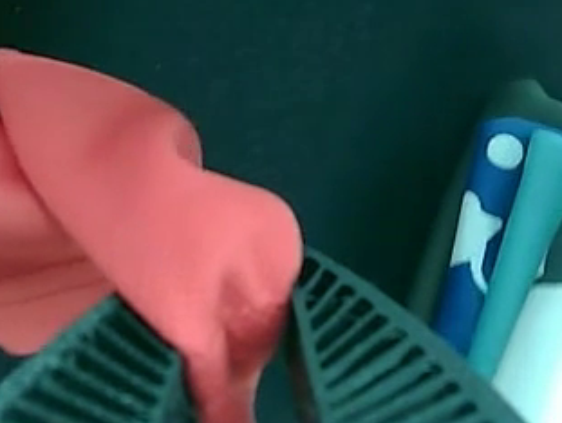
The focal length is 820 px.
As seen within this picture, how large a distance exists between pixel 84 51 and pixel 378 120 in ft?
0.335

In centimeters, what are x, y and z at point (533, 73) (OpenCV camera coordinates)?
(9.0, -4.9, 28.8)

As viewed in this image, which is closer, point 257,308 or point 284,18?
point 257,308

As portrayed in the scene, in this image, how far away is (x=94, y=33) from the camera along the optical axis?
0.270 metres

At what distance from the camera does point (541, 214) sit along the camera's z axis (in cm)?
23.9

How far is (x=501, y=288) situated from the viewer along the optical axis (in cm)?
23.7

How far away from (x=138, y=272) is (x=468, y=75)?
0.649 feet

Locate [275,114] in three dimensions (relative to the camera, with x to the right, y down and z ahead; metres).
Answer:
(-0.002, -0.033, 0.276)

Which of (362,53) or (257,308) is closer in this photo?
(257,308)

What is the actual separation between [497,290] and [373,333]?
0.138m

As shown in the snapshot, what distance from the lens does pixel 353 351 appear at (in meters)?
0.106

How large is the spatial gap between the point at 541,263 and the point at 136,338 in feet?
0.505

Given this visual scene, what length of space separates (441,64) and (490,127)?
0.036 metres

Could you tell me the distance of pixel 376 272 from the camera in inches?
10.78

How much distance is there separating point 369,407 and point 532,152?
0.551 feet

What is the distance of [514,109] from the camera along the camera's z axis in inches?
10.64

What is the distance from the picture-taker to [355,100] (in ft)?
0.917

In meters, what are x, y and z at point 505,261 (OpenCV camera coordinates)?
(0.064, 0.014, 0.240)

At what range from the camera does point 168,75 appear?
0.272 metres

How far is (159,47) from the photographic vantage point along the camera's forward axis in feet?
0.894
